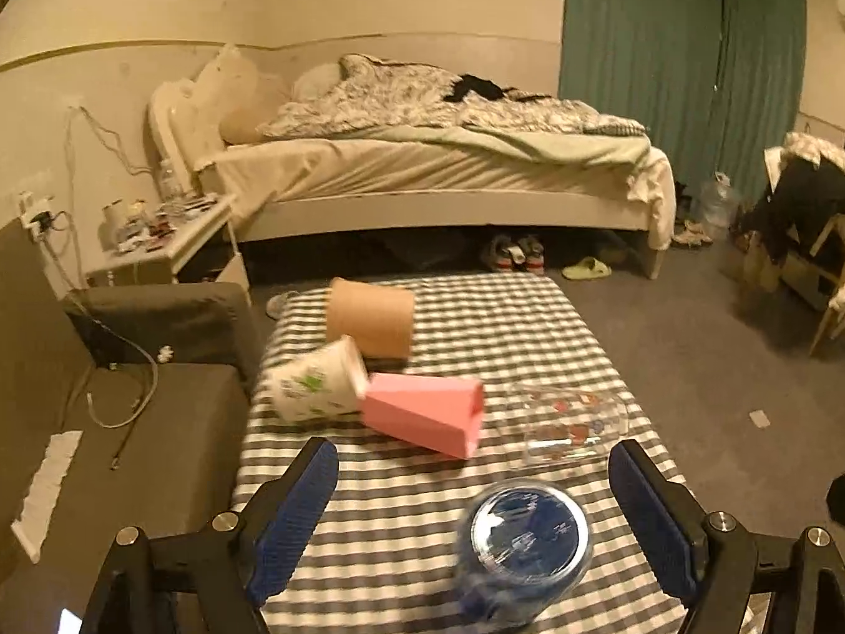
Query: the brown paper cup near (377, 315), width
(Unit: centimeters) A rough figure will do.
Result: Approx. 9 cm.
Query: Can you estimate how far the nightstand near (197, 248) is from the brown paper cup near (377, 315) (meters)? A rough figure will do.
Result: Approx. 0.93 m.
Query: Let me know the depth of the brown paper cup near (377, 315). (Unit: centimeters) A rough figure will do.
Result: Approx. 36 cm.
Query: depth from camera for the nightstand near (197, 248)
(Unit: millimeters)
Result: Approx. 898 mm.
